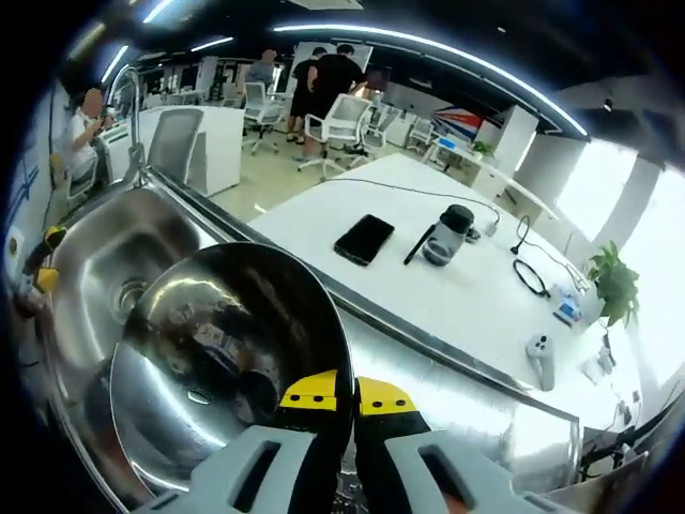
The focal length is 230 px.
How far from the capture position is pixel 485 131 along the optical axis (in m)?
3.97

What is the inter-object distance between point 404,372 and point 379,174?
2.353 ft

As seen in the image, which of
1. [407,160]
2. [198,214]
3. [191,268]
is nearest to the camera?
[191,268]

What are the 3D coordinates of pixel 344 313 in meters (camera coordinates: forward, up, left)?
(0.265, -0.058, 0.011)

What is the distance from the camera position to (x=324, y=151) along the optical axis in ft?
8.05

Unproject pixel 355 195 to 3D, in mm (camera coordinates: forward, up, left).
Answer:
(597, 186, -7)

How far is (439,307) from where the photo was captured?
0.37 metres

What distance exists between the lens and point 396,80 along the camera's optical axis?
12.912ft

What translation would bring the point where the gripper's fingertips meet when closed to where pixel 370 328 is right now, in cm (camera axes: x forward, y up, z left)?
(13.1, -2.0, -0.9)

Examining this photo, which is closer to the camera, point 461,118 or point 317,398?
point 317,398

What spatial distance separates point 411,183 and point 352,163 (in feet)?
7.37

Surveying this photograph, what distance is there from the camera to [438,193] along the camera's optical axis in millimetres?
825

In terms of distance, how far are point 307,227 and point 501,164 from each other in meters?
5.44

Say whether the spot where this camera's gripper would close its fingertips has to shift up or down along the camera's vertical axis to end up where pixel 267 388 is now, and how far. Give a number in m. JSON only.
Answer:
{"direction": "down", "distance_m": 0.035}

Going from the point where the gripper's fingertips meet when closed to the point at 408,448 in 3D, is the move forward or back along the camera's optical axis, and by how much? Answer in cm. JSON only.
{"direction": "back", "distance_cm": 8.0}

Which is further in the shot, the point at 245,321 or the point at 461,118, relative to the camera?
the point at 461,118

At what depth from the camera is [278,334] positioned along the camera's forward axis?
14.9 cm

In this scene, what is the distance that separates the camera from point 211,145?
1.32 m

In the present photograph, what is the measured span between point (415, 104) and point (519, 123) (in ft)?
8.15

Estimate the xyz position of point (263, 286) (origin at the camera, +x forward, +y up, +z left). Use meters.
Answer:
(0.152, -0.016, 0.063)

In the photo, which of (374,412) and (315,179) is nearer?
(374,412)

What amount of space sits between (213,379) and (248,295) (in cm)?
7.7

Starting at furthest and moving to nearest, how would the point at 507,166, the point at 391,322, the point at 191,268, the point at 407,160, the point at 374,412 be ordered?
the point at 507,166
the point at 407,160
the point at 391,322
the point at 191,268
the point at 374,412

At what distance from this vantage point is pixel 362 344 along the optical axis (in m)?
0.24

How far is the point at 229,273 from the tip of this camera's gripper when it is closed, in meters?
0.12

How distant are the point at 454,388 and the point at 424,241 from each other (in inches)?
12.06

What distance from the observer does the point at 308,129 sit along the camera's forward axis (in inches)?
81.54
